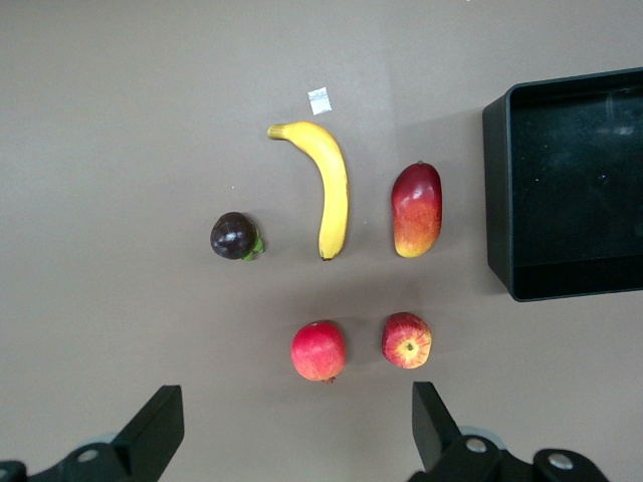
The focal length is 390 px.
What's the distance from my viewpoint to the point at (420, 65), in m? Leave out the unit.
0.486

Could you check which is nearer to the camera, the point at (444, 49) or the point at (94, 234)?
point at (444, 49)

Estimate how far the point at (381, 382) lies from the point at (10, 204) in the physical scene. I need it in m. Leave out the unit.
0.597

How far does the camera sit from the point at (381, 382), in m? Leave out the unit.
0.590

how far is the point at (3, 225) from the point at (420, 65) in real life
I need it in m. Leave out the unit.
0.620

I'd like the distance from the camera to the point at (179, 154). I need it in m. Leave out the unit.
0.523

